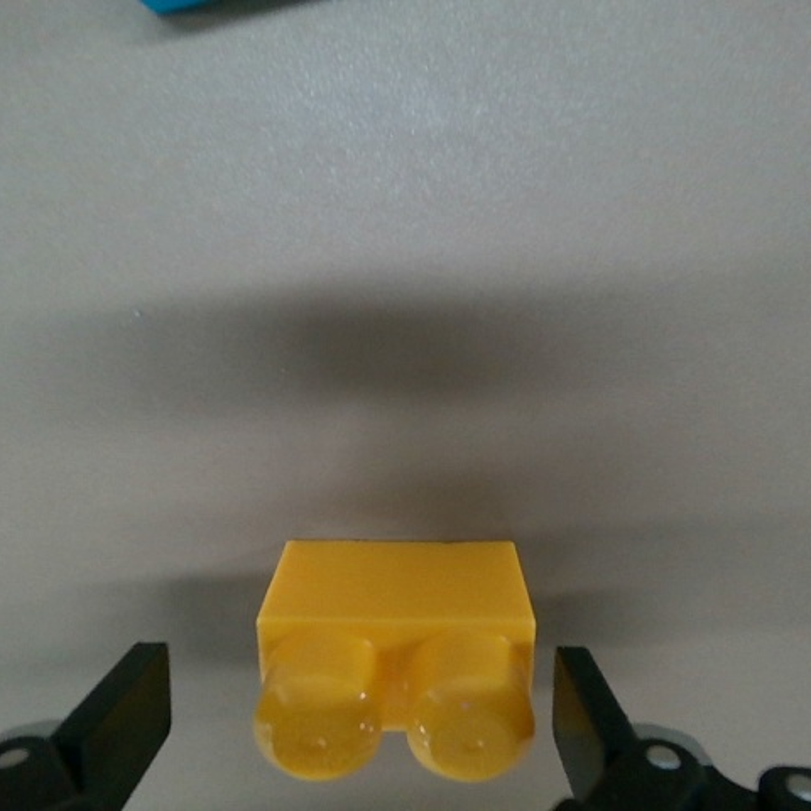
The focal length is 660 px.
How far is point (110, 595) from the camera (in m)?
0.177
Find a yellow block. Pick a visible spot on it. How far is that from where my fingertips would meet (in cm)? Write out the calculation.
Where the fingertips would meet: at (364, 660), depth ~ 16.4 cm
Yellow block: at (384, 634), depth ~ 14.3 cm
Ahead = object depth - fingertip depth = 14.3 - 16.4 = -2.1 cm
Right of the fingertips ~ 0.6 cm
Down from the fingertips ~ -1.4 cm
Straight-line distance = sqrt(ahead**2 + right**2 + down**2) = sqrt((-2.1)**2 + 0.6**2 + (-1.4)**2) = 2.6 cm
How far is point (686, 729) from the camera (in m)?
0.190
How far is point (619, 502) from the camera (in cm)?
16.9
